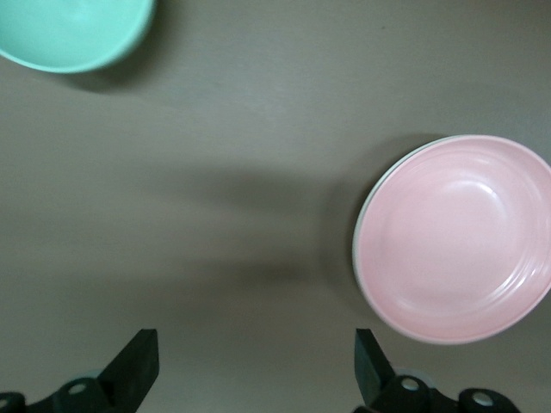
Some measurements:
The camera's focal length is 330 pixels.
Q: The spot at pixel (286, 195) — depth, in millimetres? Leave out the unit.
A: 311
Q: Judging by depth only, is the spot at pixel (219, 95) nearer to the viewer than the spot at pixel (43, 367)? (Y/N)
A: Y.
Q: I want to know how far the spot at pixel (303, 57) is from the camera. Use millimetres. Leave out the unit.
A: 285
